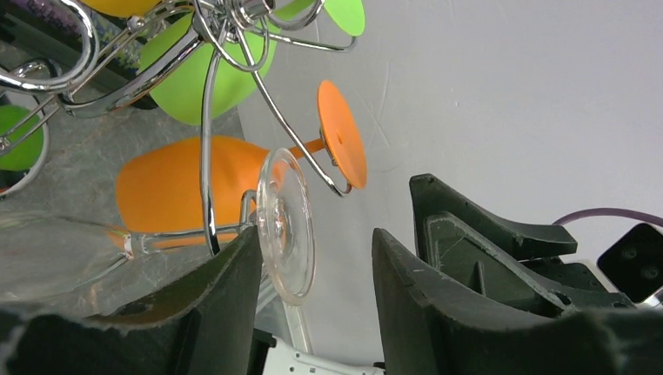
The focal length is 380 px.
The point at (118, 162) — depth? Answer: 18.0 inches
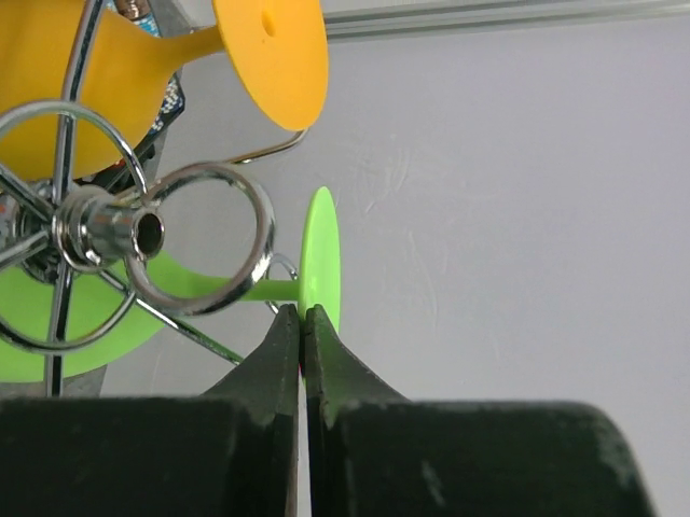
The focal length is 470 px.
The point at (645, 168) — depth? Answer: 20.6 inches
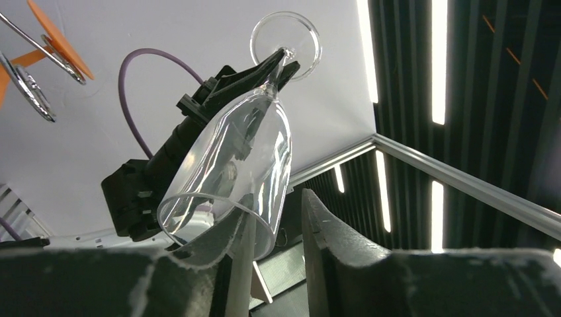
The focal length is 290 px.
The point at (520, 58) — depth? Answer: 56.4 inches
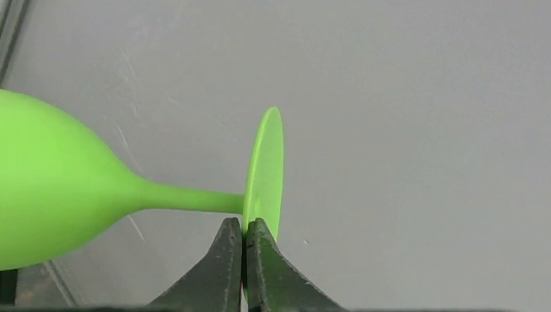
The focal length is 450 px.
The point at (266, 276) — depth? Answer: 3.6 inches
